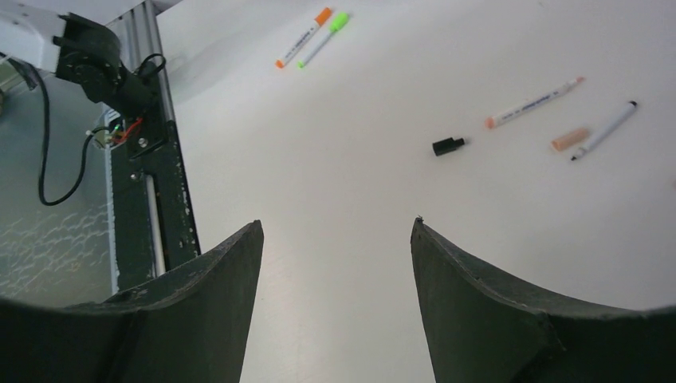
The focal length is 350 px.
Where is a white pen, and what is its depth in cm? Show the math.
Pixel: (604, 132)
Endpoints: (572, 160), (636, 103)
Apparent span = √((636 − 572)² + (160 − 103)²) = 86 px
Real span ≈ 8.7 cm
Depth = focal length × real span / apparent span = 350 × 8.7 / 86 = 35.4 cm
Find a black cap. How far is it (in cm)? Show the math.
Pixel: (444, 147)
Endpoints: (434, 150), (464, 140)
Apparent span = √((464 − 434)² + (150 − 140)²) = 32 px
Real span ≈ 3.4 cm
Depth = focal length × real span / apparent span = 350 × 3.4 / 32 = 37.2 cm
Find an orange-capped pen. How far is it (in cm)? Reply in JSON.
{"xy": [324, 15], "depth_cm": 53.0}
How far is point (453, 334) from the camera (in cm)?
9.5
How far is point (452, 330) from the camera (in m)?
0.096
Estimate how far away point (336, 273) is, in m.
0.368
